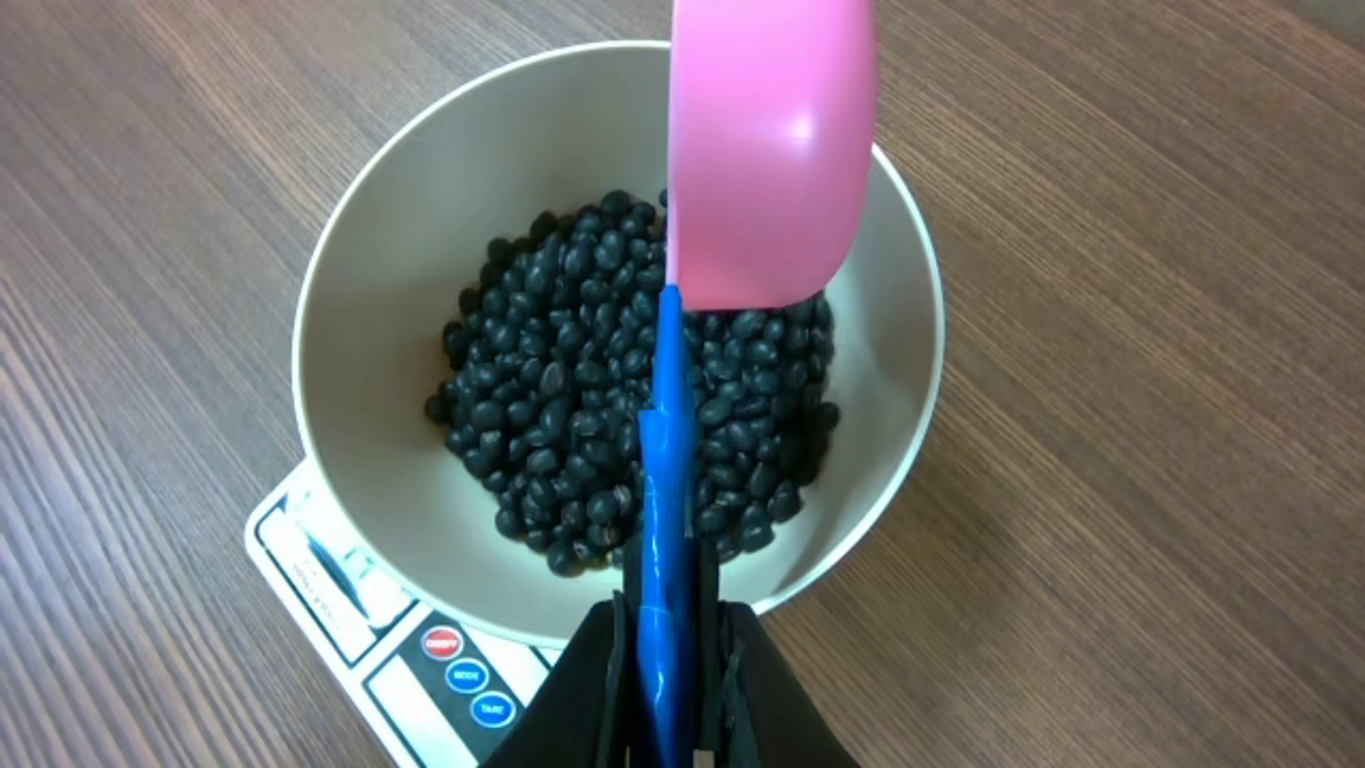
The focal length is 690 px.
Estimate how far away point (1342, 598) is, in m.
0.23
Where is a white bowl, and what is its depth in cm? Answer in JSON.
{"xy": [547, 135], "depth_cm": 22.3}
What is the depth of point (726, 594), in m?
0.18
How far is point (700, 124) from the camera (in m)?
0.10
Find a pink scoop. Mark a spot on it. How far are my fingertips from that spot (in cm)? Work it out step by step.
Where the fingertips would meet: pixel (673, 637), depth ≈ 9.5 cm
Pink scoop: pixel (775, 56), depth ≈ 10.4 cm
Ahead = object depth - fingertip depth = 10.4 - 9.5 = 0.9 cm
Right of the fingertips ≈ 1.5 cm
Down from the fingertips ≈ -8.4 cm
Distance = √(ahead² + right² + down²) = √(0.9² + 1.5² + (-8.4)²) = 8.6 cm
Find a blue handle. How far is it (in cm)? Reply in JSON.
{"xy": [666, 423], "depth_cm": 9.6}
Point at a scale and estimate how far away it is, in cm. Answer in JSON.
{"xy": [438, 681], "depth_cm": 23.4}
